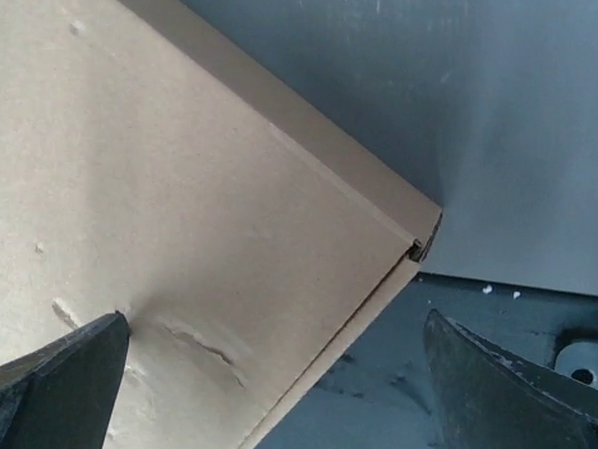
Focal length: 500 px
**Is the cardboard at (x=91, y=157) on the gripper's right or left side?
A. left
B. right**
A. left

**How much more must the gripper move forward for its fingers to be level with the cardboard?
A. 0.039 meters
B. 0.064 meters**
A. 0.039 meters

